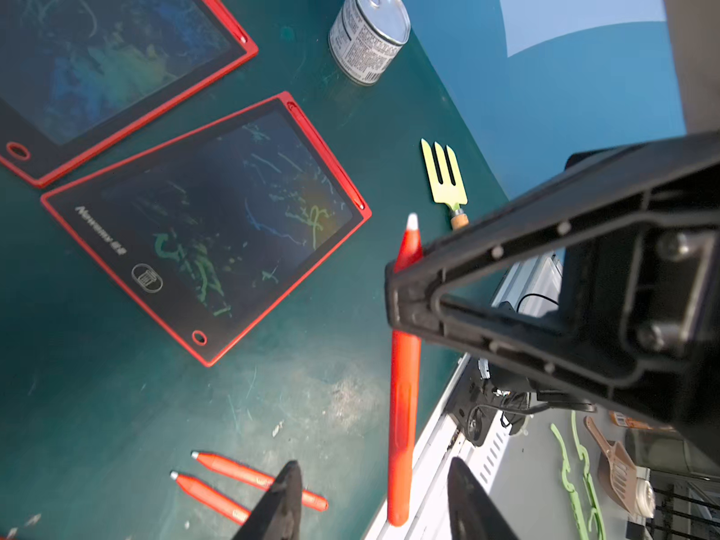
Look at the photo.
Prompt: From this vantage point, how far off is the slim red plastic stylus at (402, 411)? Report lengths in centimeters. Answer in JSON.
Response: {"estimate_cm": 10.5}

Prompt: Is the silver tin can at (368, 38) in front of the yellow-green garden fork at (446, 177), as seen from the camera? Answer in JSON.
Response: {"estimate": true}

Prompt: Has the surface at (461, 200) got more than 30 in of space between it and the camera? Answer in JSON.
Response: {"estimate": false}

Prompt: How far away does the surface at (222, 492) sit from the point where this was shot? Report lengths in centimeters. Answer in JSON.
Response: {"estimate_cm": 21.2}

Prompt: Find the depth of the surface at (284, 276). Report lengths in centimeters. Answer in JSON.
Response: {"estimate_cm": 27.3}

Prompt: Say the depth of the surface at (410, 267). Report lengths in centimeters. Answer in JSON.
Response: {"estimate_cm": 8.8}

